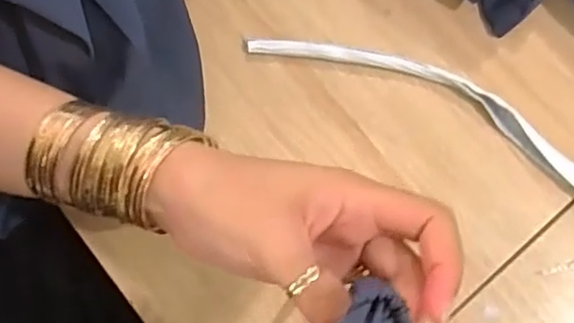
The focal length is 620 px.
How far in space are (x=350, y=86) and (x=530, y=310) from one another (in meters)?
0.182

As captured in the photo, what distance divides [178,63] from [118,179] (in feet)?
0.320

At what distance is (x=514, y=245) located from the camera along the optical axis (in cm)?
39.2

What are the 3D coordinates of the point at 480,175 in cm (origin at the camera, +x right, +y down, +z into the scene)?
(12.8, 0.9, 40.8)

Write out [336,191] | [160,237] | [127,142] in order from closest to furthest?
[336,191] < [127,142] < [160,237]

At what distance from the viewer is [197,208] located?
0.260 m

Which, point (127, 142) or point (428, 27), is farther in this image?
point (428, 27)

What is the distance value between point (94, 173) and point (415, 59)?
0.755 ft

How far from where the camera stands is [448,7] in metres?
0.435

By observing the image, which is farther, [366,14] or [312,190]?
[366,14]

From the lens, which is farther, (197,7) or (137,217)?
(197,7)

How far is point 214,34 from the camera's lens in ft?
1.422

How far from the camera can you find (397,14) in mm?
437

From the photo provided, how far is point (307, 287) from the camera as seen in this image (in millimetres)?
241

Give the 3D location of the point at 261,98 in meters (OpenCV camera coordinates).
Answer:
(-0.017, -0.044, 0.433)

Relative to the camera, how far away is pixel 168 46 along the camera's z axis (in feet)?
1.186

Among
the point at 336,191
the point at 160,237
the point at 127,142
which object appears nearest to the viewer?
the point at 336,191

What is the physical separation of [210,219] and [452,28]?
25.5cm

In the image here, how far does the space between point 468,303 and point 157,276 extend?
19.3 centimetres

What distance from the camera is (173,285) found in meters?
0.394

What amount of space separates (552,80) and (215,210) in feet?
0.909

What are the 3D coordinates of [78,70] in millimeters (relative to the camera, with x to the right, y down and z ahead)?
(-115, -51, 349)

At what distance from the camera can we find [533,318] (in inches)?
14.99
